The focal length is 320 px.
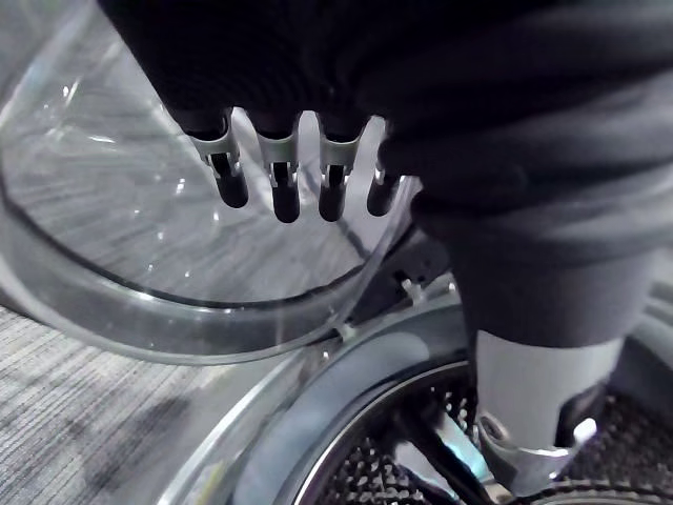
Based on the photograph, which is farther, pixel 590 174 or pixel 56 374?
pixel 56 374

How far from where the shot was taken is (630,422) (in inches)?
6.14

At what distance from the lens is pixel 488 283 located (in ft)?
0.209

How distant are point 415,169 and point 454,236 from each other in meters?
0.015

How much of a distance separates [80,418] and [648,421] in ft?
1.837

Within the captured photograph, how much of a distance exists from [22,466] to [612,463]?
1.774 feet

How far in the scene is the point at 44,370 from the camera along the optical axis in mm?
404

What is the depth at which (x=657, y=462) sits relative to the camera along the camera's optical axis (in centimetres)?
15.1

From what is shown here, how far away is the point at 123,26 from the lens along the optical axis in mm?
62

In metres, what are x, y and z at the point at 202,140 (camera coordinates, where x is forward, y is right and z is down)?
(0.122, -0.055, -0.047)

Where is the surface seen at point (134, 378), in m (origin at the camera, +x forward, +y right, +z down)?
(0.473, -0.313, 0.169)

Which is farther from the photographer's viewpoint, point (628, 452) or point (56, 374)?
point (56, 374)

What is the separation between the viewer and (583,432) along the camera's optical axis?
3.25 inches

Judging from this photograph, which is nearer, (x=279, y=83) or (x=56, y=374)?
(x=279, y=83)

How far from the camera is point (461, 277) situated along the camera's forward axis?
0.070m

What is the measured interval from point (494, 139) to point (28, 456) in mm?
541

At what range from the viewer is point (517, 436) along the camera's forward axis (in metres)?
0.086
